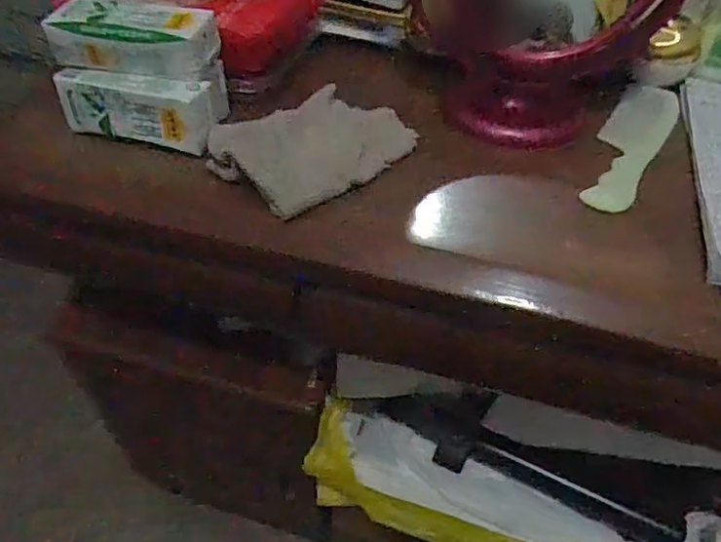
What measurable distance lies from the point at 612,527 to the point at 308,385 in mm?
326

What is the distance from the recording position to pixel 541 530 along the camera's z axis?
59.8 cm

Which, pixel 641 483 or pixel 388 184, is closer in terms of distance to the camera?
pixel 388 184

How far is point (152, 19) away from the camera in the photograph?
0.450 meters

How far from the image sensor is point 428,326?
1.542 ft

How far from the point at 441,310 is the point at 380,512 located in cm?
25.6

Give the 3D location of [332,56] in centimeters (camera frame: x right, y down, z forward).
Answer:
(-2.7, -21.1, 59.1)

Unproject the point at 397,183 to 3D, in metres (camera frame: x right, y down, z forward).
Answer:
(0.028, -0.068, 0.467)

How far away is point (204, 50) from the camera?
17.86 inches

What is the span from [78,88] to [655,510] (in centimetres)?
62.8

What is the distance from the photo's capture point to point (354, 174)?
17.66 inches

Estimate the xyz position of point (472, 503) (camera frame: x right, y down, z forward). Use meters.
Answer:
(0.113, 0.235, 0.608)

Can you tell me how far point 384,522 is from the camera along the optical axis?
604 mm

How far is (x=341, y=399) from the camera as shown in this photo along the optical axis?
608 millimetres

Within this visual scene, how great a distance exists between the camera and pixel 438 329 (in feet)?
1.544

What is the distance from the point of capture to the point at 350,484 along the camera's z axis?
1.979 ft

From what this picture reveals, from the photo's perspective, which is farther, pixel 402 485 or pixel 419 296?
pixel 402 485

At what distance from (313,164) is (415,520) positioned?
377mm

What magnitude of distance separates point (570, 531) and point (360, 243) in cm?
37.5

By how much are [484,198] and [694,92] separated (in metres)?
0.257

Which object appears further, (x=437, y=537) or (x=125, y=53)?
(x=437, y=537)
